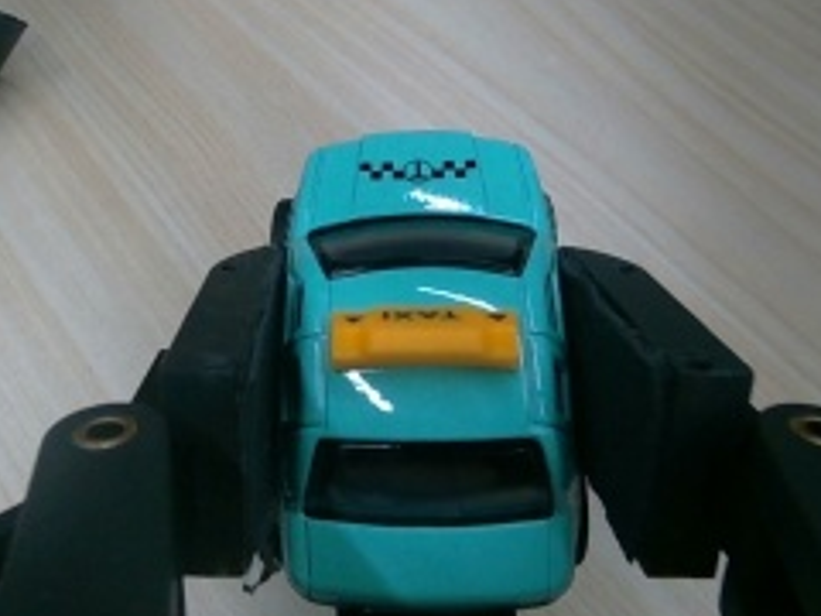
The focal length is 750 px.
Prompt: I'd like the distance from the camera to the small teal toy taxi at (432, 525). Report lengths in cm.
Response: 7.7 cm

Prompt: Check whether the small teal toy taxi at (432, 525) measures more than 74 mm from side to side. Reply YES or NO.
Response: NO

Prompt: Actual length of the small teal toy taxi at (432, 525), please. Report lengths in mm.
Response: 58 mm

